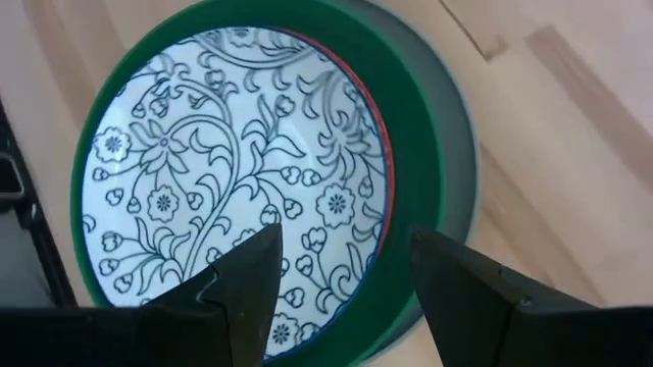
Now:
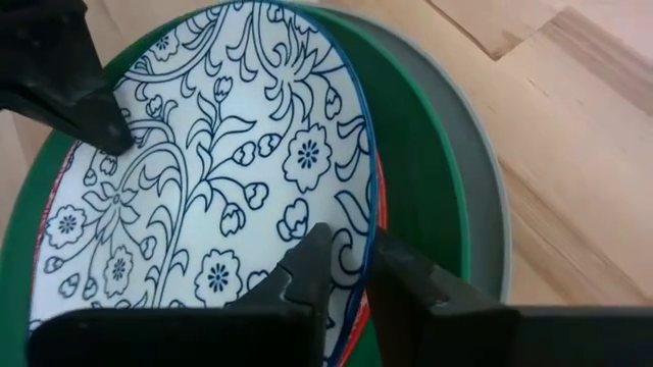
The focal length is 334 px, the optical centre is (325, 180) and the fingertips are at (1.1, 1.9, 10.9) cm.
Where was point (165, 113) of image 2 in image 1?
[224, 92]
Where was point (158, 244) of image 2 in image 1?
[205, 203]
